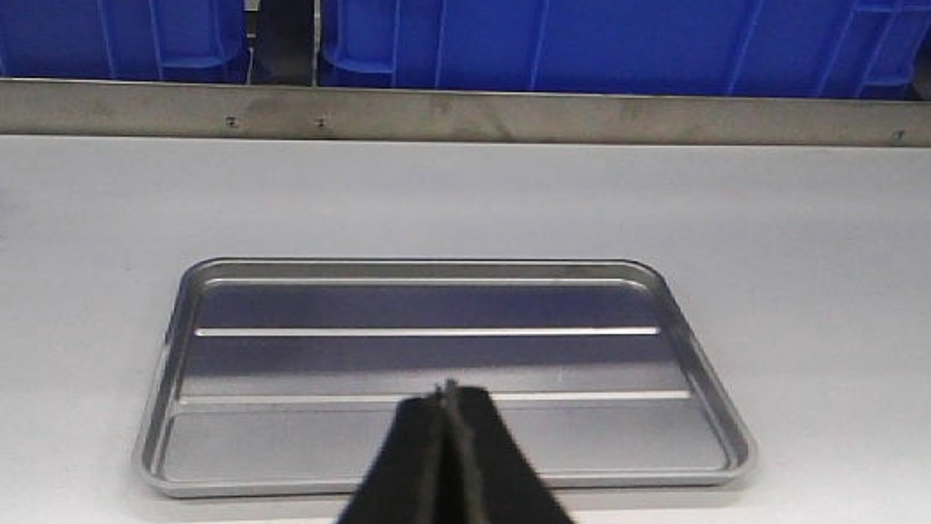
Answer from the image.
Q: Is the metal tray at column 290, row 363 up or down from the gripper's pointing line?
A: down
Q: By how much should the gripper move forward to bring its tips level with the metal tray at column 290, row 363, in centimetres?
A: 24.0 centimetres
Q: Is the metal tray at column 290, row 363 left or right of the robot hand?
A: left
